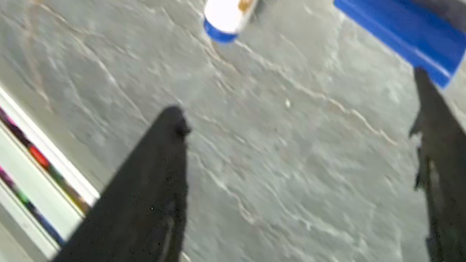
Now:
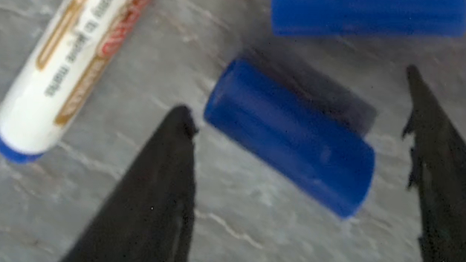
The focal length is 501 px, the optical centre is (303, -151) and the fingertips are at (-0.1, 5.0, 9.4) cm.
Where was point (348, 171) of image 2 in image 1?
[442, 45]
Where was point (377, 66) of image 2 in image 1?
out of view
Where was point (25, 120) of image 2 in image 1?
[219, 2]
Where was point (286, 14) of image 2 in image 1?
out of view
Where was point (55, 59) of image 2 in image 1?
out of view
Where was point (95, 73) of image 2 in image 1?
out of view
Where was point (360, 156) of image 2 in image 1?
[453, 36]
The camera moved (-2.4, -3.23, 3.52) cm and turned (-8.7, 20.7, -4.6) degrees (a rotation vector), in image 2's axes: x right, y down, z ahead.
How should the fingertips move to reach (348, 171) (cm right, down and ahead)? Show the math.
In image 1: (442, 45)
Lens distortion: small
With the camera's turn undone = (442, 45) rotated by (8.7, -20.7, 4.6) degrees = (243, -40)
Parallax in y = -40 - 171 = -211 px
Pixels from centre = -40 - (-151) = 111 px
Depth = (focal length * move down - pixels from centre * move ahead) / parallax = (501 * (-3.23) - 111 * 3.52) / (-211) = (-1618.23 - 390.72) / (-211) = -2008.95 / (-211) = 9.5 cm
Right of the camera ~ 0.8 cm
Down from the camera ~ 5.8 cm
Offset = (right, down, depth) - fingertips = (0.8, 5.8, 9.5) - (-0.1, 5.0, 9.4) = (0.9, 0.8, 0.1) cm
Would the fingertips close on that exact spot? yes
